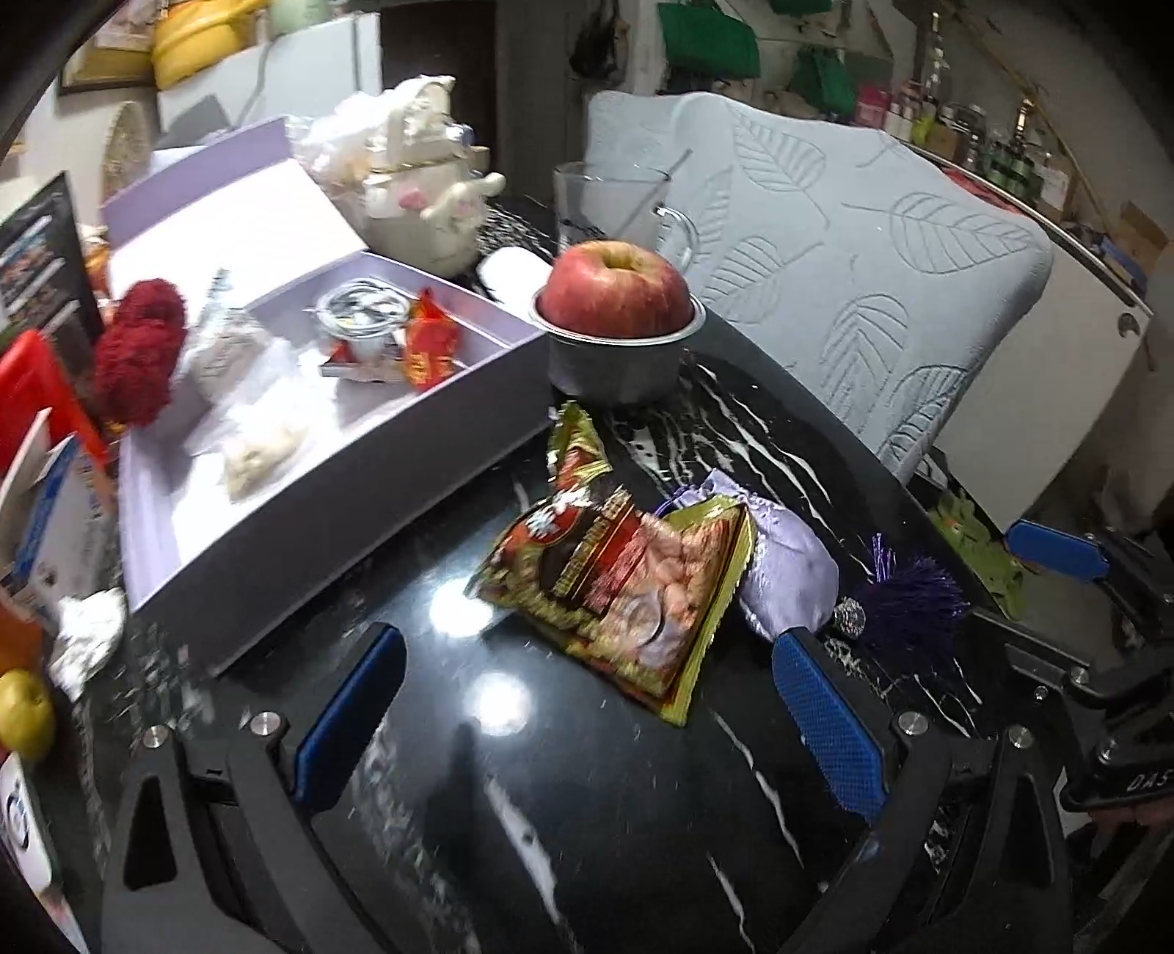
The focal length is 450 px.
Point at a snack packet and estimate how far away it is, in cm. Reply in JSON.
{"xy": [633, 591], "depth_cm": 14.5}
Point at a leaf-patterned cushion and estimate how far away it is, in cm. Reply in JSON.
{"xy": [866, 273], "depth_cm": 31.4}
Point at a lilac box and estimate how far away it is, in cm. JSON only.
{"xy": [218, 571], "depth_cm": 12.6}
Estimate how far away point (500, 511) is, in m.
0.21
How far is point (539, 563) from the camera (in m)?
0.15
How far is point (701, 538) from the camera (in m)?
0.14
